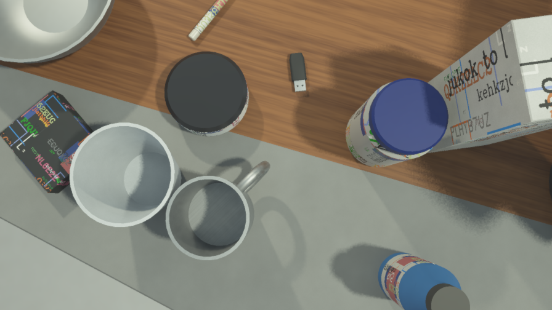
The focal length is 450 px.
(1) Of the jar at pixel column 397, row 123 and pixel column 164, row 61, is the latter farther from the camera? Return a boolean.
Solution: True
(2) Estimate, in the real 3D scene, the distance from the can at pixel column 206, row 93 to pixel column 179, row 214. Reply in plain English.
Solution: A string stretched from the can at pixel column 206, row 93 to pixel column 179, row 214 would measure 4.9 inches.
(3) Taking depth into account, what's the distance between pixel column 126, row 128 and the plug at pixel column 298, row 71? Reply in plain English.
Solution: distance from pixel column 126, row 128 to the plug at pixel column 298, row 71 is roughly 7.5 inches
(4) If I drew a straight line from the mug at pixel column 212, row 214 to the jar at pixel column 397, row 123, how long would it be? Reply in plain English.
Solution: distance from the mug at pixel column 212, row 214 to the jar at pixel column 397, row 123 is roughly 8.6 inches
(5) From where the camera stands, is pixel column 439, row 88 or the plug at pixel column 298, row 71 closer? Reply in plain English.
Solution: Of the plug at pixel column 298, row 71 and pixel column 439, row 88, the one nearer the lens is pixel column 439, row 88.
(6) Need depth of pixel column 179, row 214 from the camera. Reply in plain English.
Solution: From the lens, pixel column 179, row 214 is about 17.0 inches away.
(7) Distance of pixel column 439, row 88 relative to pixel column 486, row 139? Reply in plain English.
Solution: Measured in 3D, the distance from pixel column 486, row 139 to pixel column 439, row 88 is 2.5 inches.
